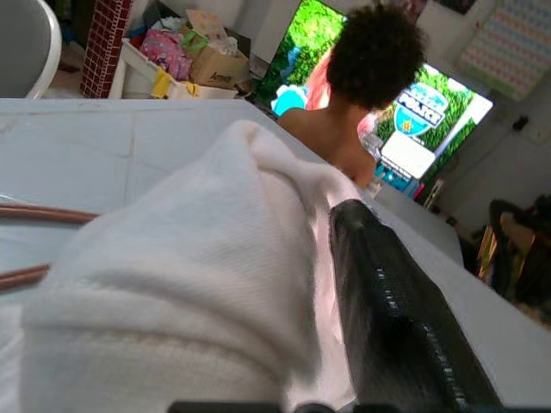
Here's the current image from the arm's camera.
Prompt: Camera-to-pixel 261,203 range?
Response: roughly 8.3 cm

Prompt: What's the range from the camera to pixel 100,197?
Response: roughly 29.5 cm

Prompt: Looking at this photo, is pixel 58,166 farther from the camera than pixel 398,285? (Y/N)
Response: Y

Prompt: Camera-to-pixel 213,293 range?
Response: roughly 6.4 cm

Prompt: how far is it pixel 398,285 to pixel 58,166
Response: roughly 32.0 cm

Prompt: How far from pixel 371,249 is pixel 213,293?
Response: roughly 3.3 cm

